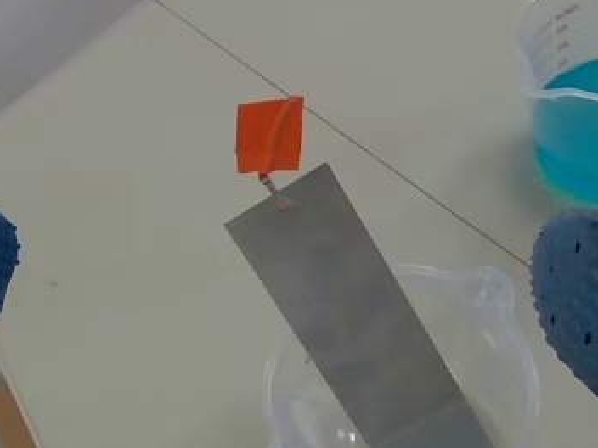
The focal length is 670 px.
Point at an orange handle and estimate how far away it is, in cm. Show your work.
Location: (270, 136)
Edge pixels: (236, 140), (301, 140)
Size in the image = 301 - 236 = 65 px
Actual size ≈ 2.1 cm
Distance from the camera = focal length · actual size / size in the image = 670 · 2.1 / 65 = 21.6 cm
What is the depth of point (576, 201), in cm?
32.8
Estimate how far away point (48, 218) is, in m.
0.470
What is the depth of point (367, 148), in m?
0.398
